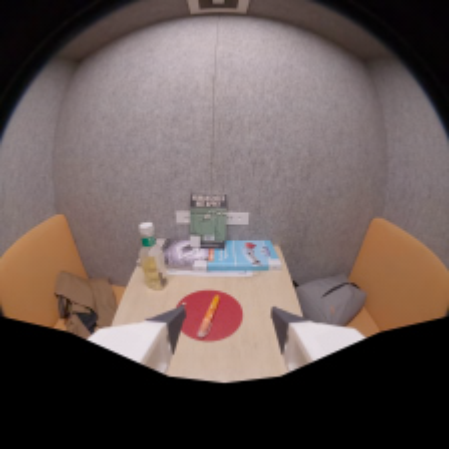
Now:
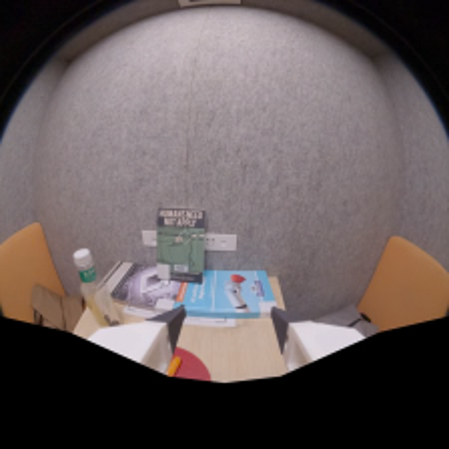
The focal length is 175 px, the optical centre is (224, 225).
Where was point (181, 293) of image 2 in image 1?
[210, 256]
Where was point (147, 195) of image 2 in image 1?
[181, 184]
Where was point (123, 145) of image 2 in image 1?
[158, 145]
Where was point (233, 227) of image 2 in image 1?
[246, 207]
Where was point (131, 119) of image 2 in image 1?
[164, 124]
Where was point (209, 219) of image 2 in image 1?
[229, 201]
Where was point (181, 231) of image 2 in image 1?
[209, 210]
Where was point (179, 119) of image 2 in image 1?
[205, 127]
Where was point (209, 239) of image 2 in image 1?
[228, 216]
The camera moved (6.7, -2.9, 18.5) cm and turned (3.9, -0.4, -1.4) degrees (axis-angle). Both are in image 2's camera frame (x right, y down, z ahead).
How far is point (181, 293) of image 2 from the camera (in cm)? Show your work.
Same point in image 1: (210, 256)
Lens distortion: too large to triangulate
Depth by eye: about 43.3 cm
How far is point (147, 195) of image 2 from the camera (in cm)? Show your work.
Same point in image 1: (181, 184)
Lens distortion: too large to triangulate
Depth by eye: about 47.8 cm
